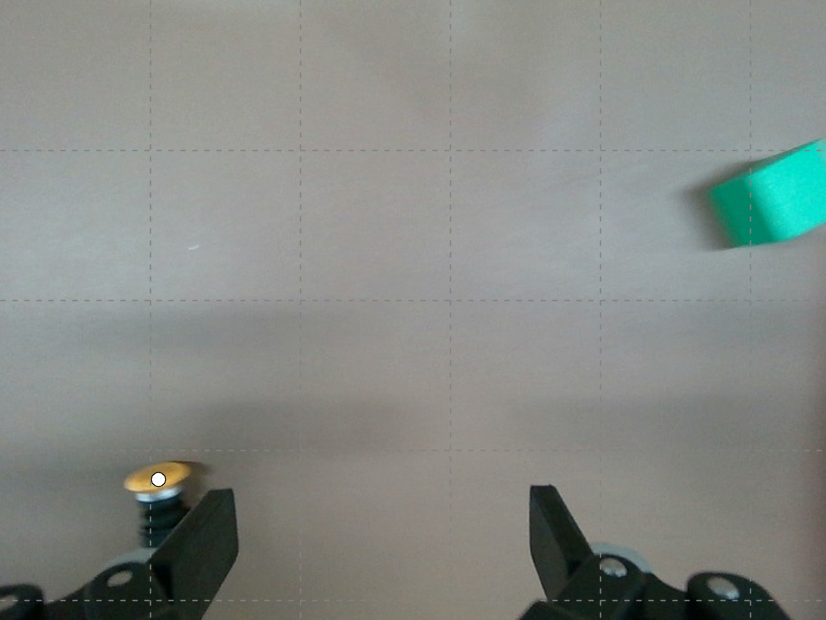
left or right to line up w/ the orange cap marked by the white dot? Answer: Left
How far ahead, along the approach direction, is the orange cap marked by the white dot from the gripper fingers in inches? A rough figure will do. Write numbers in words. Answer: Seven inches
